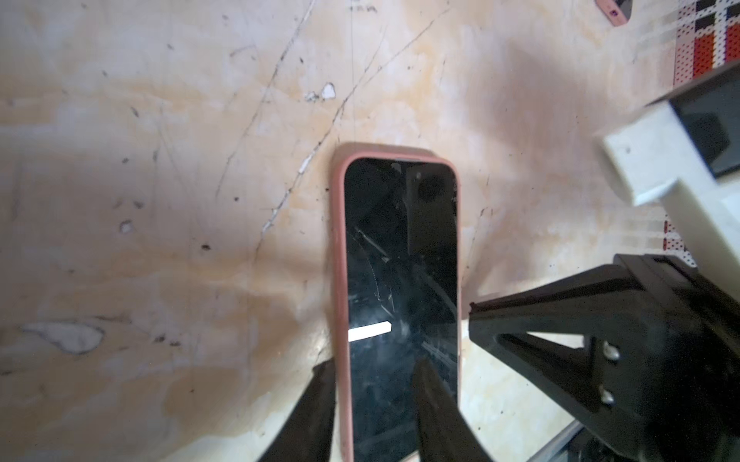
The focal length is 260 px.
1. ok so the spot at (140,56) and the spot at (355,355), which one is further away from the camera in this shot
Reply in plain English.
Between the spot at (140,56) and the spot at (355,355), the more distant from the lens is the spot at (355,355).
2. What is the distance between the camera and the spot at (670,20)? (in centimeters) Reply in plain English.
The photo places the spot at (670,20) at a depth of 42.1 cm.
3. How far off is the spot at (91,239) from whoever took this picture? (in centimeters) Reply in plain English.
The camera sees the spot at (91,239) at a depth of 7.9 cm.
